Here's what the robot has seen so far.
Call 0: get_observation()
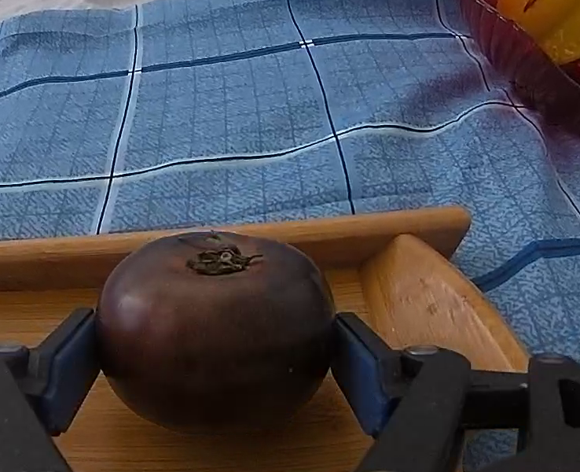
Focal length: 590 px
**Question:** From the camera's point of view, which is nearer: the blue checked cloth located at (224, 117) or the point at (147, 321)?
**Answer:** The point at (147, 321).

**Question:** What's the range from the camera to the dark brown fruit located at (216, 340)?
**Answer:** 11.8 cm.

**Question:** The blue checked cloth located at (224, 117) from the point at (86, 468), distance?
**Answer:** 20.0 cm.

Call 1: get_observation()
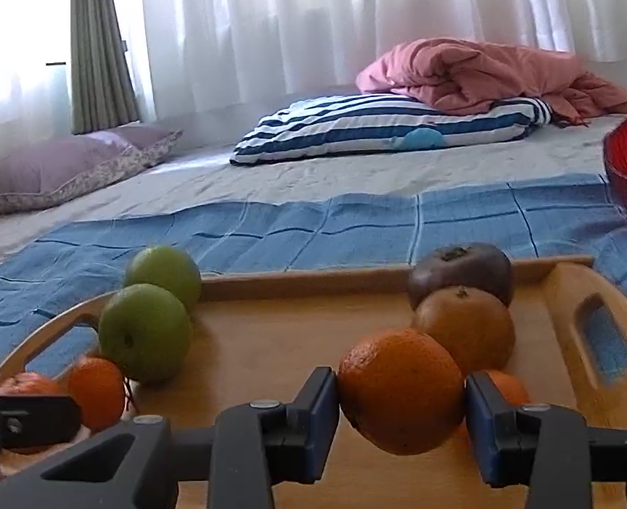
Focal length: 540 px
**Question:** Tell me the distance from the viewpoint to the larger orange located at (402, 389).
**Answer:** 12.7 cm.

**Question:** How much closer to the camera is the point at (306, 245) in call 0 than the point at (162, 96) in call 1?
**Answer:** 162.0 cm.

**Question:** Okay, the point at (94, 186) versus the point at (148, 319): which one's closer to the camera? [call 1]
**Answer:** The point at (148, 319).

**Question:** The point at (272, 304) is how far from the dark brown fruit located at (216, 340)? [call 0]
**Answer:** 1.4 cm.

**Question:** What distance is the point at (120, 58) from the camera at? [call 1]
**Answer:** 171.1 cm.

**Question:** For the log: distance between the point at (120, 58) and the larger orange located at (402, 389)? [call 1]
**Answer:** 186.9 cm.

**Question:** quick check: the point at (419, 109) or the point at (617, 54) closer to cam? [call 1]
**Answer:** The point at (419, 109).

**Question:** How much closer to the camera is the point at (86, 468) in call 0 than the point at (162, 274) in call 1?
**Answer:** 22.4 cm.

